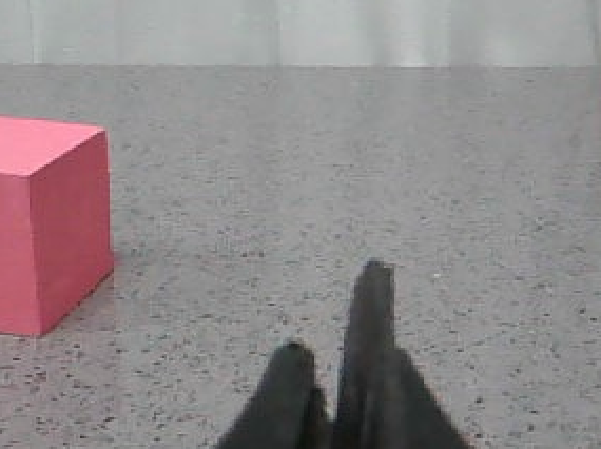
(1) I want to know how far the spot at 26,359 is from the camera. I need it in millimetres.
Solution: The range from the camera to the spot at 26,359 is 357 millimetres.
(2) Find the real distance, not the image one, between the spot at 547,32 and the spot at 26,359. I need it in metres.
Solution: From the spot at 547,32 to the spot at 26,359 it is 0.534 metres.
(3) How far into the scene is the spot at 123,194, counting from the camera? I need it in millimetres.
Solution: The camera sees the spot at 123,194 at a depth of 511 millimetres.
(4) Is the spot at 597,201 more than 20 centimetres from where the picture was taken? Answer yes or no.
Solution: yes
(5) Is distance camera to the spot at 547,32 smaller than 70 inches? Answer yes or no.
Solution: yes
